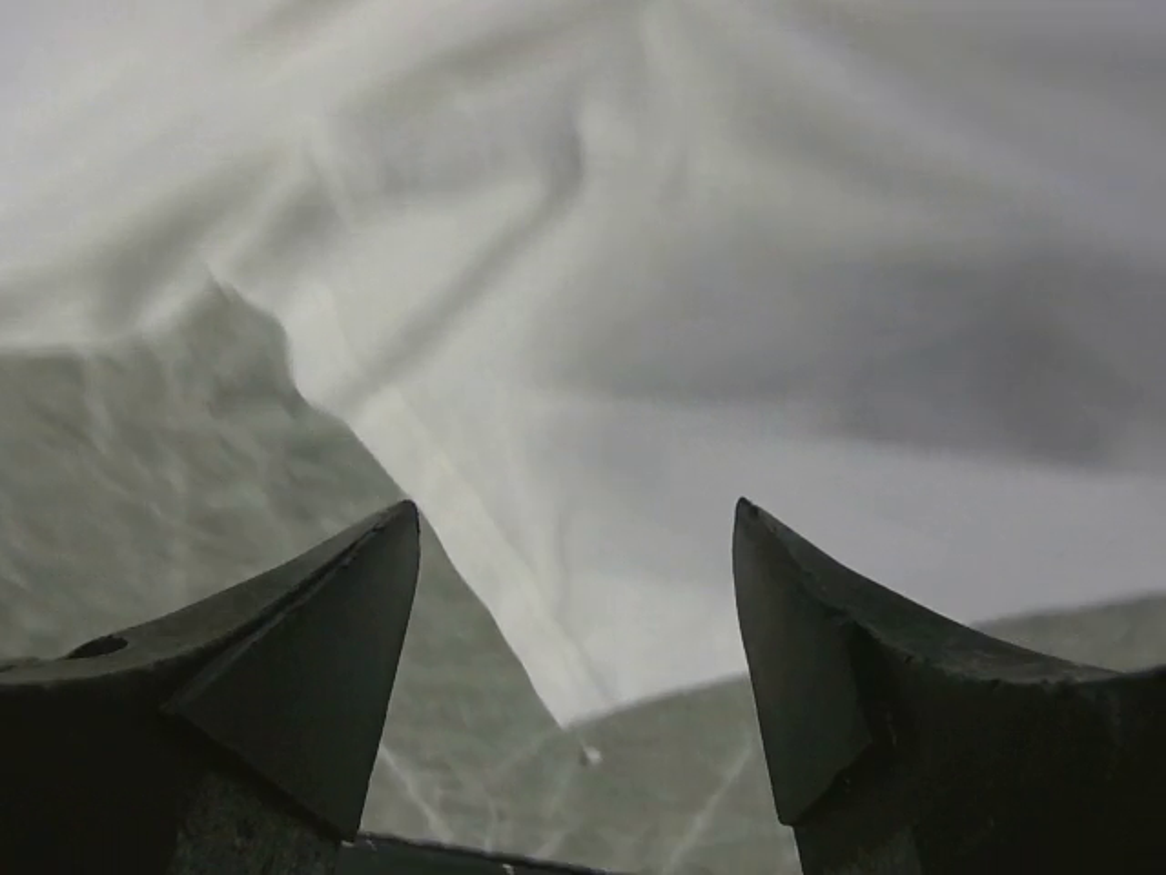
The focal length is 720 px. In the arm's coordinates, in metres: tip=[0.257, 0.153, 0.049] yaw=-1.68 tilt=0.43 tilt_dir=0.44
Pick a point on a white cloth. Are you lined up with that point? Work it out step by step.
White cloth: pixel (622, 268)
Going straight down, the gripper lands at: (616, 431)
Offset right in the image ≈ 0.001 m
Offset up in the image ≈ 0.042 m
Image right, in the arm's axes = (cos(yaw), sin(yaw)) = (cos(-1.68), sin(-1.68)) = (-0.109, -0.994)
Image up, in the arm's axes = (-sin(yaw), cos(yaw)) = (0.994, -0.109)
Move = offset right × image right + offset up × image up = 0.001 × (-0.109, -0.994) + 0.042 × (0.994, -0.109) = (0.042, -0.006) m
Goal = tip + move = (0.257, 0.153) + (0.042, -0.006) = (0.299, 0.147) m
Length of the move = √(0.042² + (-0.006)²) = 0.042 m
Lined up (within 0.02 m)? 0.042 ≥ 0.02, so no
